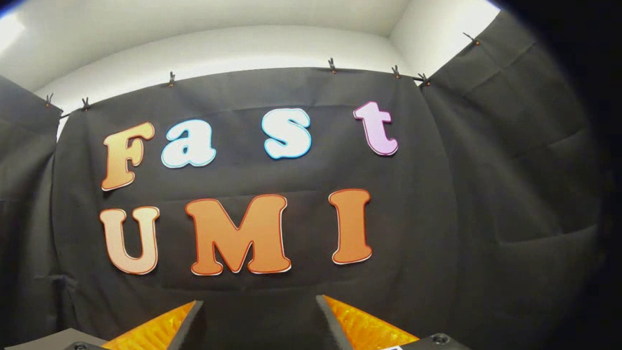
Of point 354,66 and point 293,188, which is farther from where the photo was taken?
point 354,66

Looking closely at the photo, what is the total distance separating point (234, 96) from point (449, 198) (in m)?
1.169

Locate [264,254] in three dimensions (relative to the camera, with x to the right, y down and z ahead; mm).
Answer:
(-158, 321, 778)

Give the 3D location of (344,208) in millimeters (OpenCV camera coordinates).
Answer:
(132, 142, 898)

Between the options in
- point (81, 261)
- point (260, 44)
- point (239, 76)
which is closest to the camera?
point (81, 261)

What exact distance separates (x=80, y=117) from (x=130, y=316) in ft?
4.239

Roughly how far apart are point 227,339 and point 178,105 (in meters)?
1.234

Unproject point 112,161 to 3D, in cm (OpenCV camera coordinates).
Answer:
(-90.2, -11.5, 81.5)

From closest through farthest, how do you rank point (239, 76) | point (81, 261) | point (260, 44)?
point (81, 261) < point (239, 76) < point (260, 44)

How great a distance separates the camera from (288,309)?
2.421 ft

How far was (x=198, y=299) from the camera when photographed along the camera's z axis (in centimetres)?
68.9

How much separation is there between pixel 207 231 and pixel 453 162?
122.0 cm

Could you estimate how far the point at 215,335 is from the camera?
2.142ft

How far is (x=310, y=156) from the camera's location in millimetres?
954

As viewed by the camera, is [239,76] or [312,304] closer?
[312,304]

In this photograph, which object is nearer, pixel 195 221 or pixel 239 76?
pixel 195 221

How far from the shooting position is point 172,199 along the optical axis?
798 millimetres

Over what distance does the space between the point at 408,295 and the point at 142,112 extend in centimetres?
161.3

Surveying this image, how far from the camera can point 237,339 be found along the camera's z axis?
66.5cm

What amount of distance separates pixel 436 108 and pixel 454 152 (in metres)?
0.360

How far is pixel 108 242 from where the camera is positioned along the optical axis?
68.9cm

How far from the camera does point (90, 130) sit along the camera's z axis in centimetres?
84.0

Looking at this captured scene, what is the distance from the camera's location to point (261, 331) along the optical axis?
2.274ft
